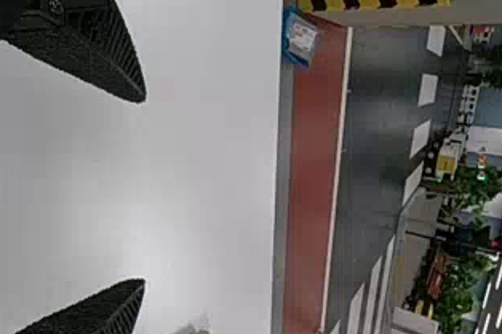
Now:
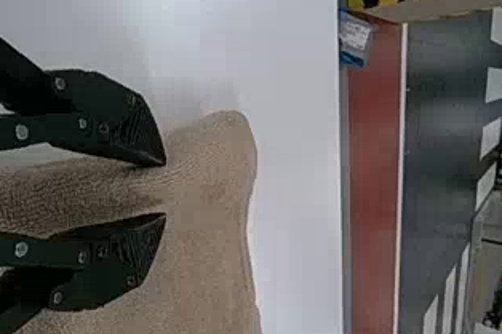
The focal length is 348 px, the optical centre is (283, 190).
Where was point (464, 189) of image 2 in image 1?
[394, 185]
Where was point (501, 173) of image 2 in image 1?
[427, 171]
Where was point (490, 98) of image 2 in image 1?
[422, 102]
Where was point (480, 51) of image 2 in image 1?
[416, 58]
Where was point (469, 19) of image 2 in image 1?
[409, 27]
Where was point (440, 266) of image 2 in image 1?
[367, 256]
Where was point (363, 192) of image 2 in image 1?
[301, 187]
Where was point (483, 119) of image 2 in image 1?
[414, 121]
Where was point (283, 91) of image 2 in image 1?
[224, 136]
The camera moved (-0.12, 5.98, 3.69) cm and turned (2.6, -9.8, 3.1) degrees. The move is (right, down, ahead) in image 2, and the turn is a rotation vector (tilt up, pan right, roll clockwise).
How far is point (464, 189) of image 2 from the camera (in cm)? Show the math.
Match in image 1: (394, 185)
Lens distortion: small
Corrected for the turn = (394, 185) rotated by (-2.6, 9.8, -3.1) degrees = (464, 193)
Shift in y = 193 - 189 = 4 px, too small to triangulate
Estimated depth ~ 512.9 cm
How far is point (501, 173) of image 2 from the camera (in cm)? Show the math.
Match in image 1: (427, 171)
Lens distortion: small
Corrected for the turn = (427, 171) rotated by (-2.6, 9.8, -3.1) degrees = (501, 176)
Shift in y = 176 - 173 = 3 px, too small to triangulate
Estimated depth ~ 771.7 cm
